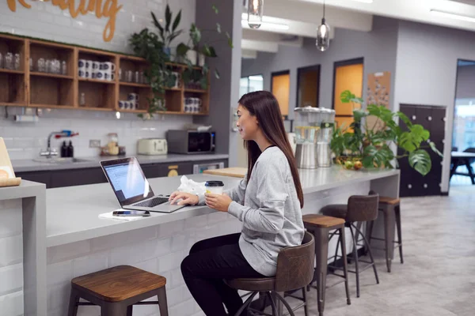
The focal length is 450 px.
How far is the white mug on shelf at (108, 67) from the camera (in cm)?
491.2
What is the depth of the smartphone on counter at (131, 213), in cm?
194.5
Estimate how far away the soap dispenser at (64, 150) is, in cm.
484.8
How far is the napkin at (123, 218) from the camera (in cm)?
188.9
